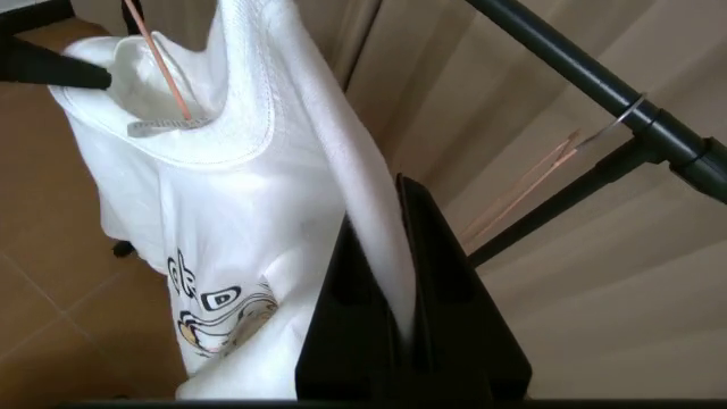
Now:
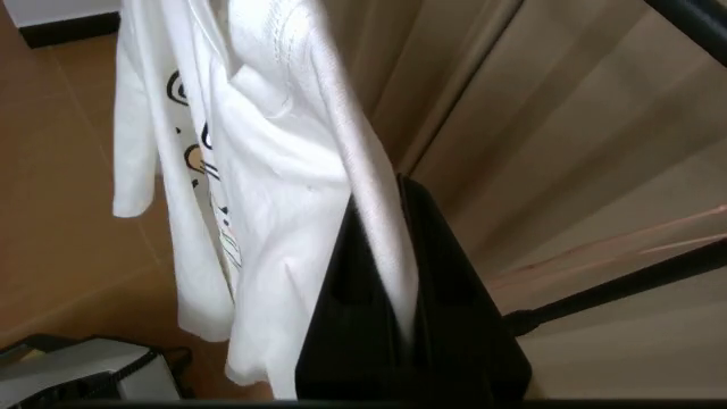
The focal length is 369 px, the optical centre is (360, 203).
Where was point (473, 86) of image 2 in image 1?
[362, 63]
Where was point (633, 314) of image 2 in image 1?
[534, 240]
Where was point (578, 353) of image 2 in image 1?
[500, 283]
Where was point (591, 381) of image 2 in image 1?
[514, 303]
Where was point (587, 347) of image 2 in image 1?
[506, 276]
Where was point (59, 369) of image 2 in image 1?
out of view
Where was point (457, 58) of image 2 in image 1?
[342, 37]
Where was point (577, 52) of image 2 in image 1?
[448, 21]
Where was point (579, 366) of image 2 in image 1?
[503, 293]
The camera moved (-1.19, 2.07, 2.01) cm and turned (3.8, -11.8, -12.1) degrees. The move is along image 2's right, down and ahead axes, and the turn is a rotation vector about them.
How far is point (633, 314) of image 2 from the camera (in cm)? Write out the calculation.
In image 1: (534, 240)
Lens distortion: small
Without the rotation = (534, 240) rotated by (-3.8, 11.8, 12.1) degrees = (624, 321)
Parallax in x = 624 - 633 = -9 px, too small to triangulate
Depth ≈ 83.8 cm
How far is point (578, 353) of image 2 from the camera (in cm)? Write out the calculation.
In image 1: (500, 283)
Lens distortion: small
Without the rotation = (500, 283) rotated by (-3.8, 11.8, 12.1) degrees = (573, 359)
Parallax in y = 359 - 353 = 6 px, too small to triangulate
Depth ≈ 106.7 cm
